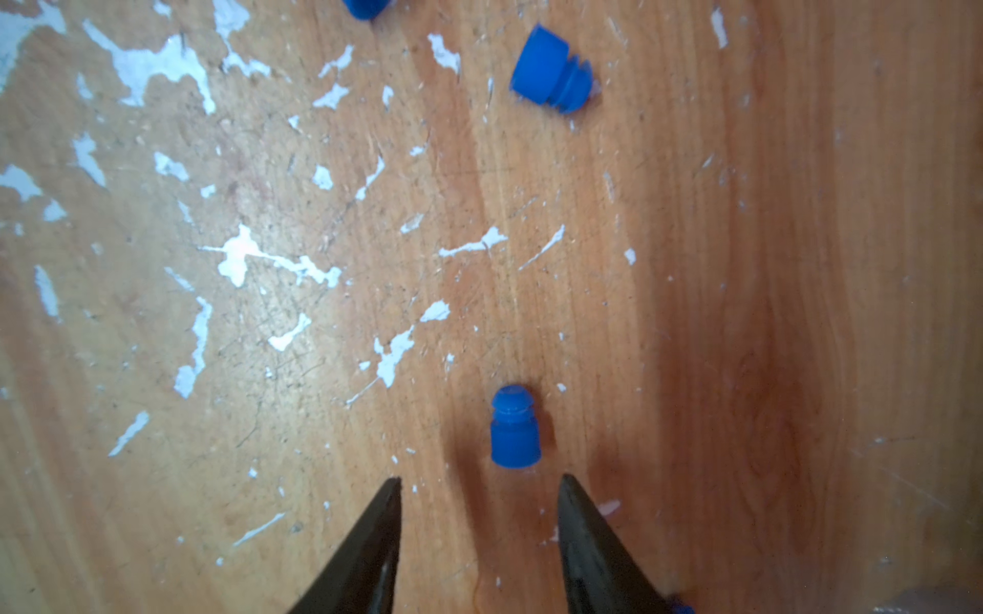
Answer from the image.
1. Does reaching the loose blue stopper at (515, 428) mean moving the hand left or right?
right
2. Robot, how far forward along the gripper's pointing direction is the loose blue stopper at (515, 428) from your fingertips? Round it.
2 cm
